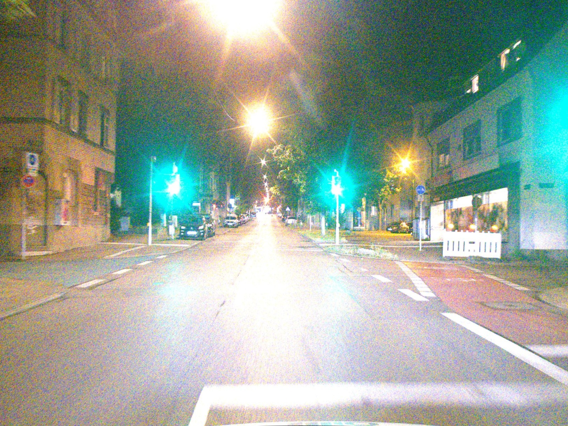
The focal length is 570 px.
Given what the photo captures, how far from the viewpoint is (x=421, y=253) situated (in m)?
25.0

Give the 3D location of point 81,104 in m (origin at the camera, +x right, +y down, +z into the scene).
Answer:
(-9.36, -4.78, 26.89)

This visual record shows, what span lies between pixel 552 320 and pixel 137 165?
37.3 meters

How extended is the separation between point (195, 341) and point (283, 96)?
42446mm

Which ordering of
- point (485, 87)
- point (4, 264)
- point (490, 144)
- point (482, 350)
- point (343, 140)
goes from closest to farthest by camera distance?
point (482, 350)
point (4, 264)
point (490, 144)
point (485, 87)
point (343, 140)

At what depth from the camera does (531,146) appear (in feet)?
74.5

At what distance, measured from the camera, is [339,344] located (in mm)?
6911

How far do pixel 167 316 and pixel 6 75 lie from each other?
56.6 ft

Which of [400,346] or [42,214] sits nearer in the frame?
[400,346]

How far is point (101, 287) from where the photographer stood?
42.8 feet

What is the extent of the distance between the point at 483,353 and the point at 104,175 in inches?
1088

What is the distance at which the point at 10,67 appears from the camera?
2192cm

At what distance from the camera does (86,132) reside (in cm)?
2703

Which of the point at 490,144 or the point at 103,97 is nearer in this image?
the point at 490,144

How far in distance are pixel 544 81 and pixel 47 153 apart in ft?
64.8

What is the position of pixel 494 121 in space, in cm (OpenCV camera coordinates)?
(992, -409, 2669)

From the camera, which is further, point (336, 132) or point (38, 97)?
point (336, 132)

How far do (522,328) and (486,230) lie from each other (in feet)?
64.3

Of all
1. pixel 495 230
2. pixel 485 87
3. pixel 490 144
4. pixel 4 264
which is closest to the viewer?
pixel 4 264

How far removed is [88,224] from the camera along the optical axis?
27.2m

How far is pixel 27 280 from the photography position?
1415cm

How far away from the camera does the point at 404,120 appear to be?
232 ft

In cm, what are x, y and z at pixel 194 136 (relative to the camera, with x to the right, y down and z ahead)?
(-961, -791, 6222)
